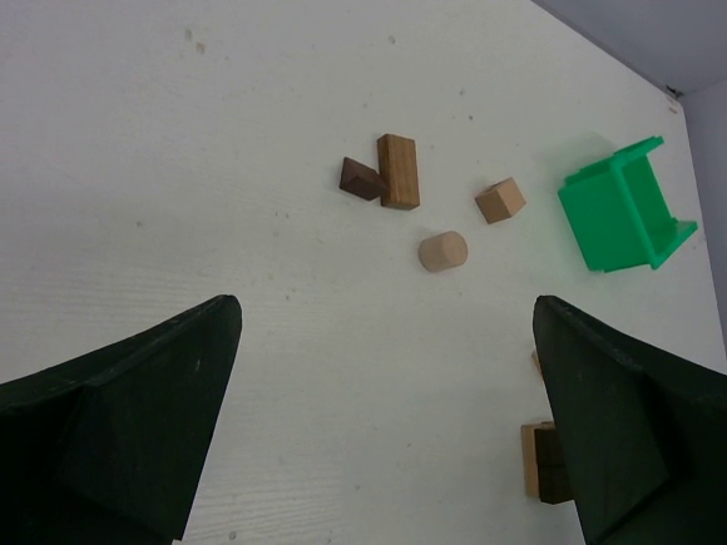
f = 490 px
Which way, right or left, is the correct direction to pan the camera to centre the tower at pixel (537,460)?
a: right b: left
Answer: a
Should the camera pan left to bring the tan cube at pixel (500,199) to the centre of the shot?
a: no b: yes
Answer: a
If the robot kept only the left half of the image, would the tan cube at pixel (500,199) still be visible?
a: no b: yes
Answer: a
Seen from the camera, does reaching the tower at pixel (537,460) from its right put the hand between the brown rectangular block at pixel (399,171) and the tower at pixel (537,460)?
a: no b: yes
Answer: a
